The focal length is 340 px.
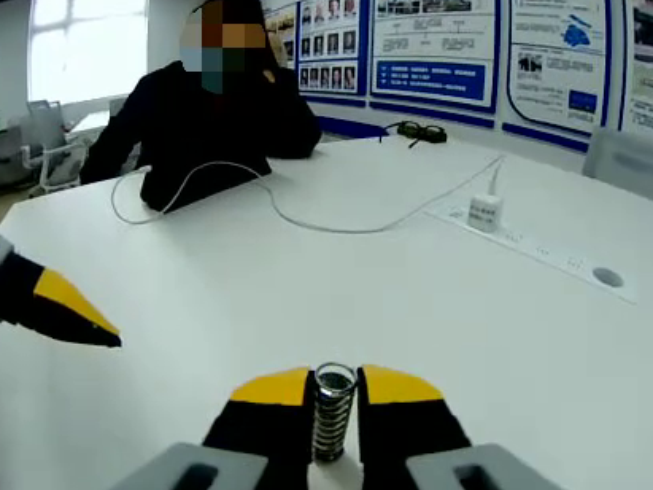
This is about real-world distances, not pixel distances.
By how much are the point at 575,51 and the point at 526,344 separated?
203.1 cm

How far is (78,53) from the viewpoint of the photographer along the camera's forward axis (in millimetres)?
2840

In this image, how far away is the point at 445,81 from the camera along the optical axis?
208.8 centimetres

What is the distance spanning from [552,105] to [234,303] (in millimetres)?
2100

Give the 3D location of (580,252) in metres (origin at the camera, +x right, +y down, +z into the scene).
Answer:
(0.306, 0.017, 0.320)

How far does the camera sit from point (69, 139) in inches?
63.83

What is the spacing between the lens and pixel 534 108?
5.384 ft

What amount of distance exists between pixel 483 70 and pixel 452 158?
1621mm

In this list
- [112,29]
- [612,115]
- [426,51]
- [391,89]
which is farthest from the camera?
[112,29]

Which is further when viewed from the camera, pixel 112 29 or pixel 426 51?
pixel 112 29

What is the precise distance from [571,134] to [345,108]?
209.1 centimetres

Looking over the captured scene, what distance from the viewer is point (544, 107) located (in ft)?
5.21

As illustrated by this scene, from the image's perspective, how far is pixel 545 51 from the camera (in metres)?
1.43

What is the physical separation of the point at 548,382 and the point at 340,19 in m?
3.33

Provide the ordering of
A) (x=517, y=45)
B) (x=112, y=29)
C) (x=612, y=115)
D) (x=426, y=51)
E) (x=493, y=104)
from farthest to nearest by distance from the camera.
(x=112, y=29), (x=426, y=51), (x=493, y=104), (x=517, y=45), (x=612, y=115)

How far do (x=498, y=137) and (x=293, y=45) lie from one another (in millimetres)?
2622

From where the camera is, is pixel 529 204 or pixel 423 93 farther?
pixel 423 93

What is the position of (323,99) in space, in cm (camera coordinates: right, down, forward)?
(-4.0, -149.9, 323.2)

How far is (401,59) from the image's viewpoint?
91.32 inches

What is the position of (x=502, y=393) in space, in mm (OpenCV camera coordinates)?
(104, 93, 168)

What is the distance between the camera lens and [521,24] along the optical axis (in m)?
1.47

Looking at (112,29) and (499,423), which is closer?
(499,423)

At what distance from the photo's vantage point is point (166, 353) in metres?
0.20
